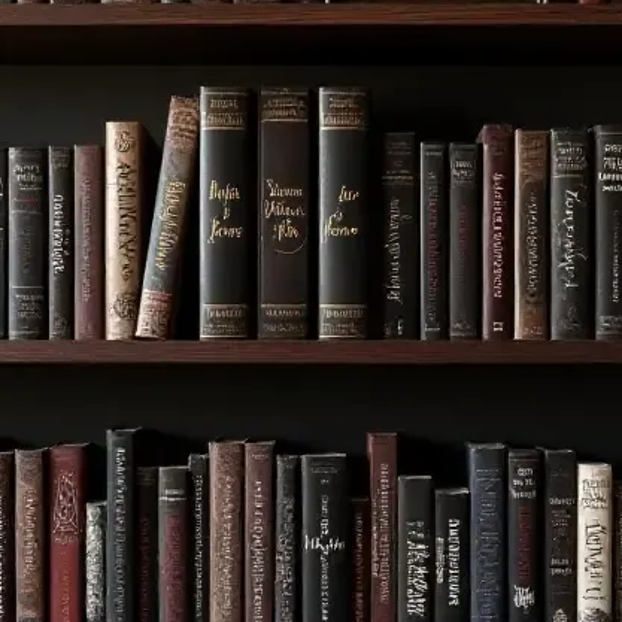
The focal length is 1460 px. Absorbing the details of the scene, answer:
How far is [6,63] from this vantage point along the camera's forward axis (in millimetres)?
1810

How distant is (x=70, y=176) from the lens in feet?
5.36

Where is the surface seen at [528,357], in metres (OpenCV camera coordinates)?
(0.23, 0.05, 1.58)

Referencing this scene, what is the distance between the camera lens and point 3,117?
1.81m

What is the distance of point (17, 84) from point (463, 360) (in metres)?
0.67

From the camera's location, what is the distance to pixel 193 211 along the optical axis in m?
1.62

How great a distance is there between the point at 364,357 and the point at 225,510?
235 millimetres

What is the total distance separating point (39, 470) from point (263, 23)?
1.82 ft

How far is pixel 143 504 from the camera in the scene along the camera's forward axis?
1.64 meters

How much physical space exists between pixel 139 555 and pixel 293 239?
396 mm

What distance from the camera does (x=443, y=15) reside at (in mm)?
1583

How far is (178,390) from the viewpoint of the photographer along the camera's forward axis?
1805 mm

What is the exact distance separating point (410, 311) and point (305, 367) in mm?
228

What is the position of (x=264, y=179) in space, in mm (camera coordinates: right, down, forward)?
(-51, -144, 1605)

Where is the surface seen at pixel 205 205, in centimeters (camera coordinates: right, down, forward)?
(-12, -12, 160)

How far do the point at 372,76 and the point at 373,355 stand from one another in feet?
1.37

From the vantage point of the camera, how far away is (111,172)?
162cm

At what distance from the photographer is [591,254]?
162 centimetres
